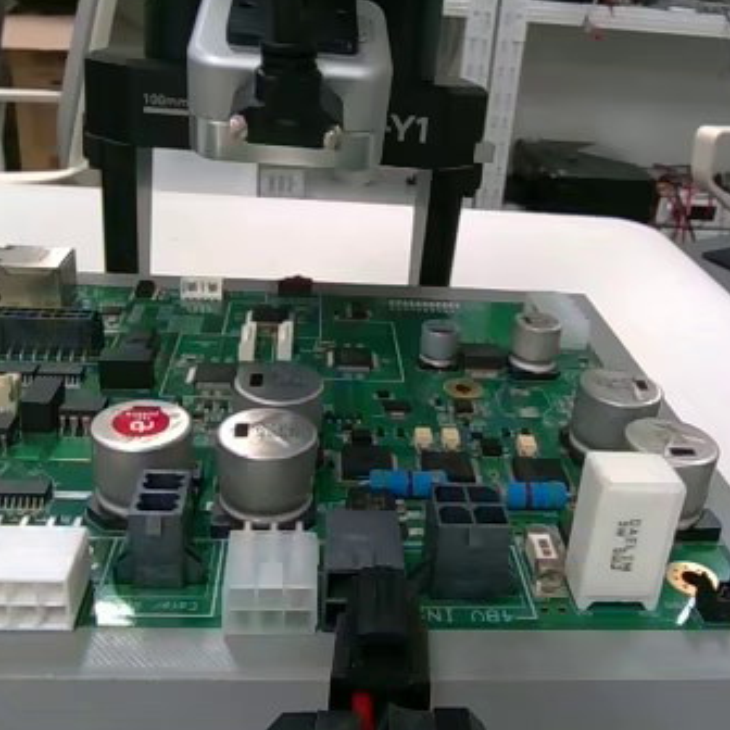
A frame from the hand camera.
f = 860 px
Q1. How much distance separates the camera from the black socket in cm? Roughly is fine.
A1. Looks like 14 centimetres.

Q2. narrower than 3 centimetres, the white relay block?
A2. Yes.

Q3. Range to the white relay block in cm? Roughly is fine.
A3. The depth is 13 centimetres.

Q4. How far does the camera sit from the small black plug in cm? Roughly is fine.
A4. Close to 11 centimetres.

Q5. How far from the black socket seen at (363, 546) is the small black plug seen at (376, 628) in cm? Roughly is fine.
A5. ~2 centimetres

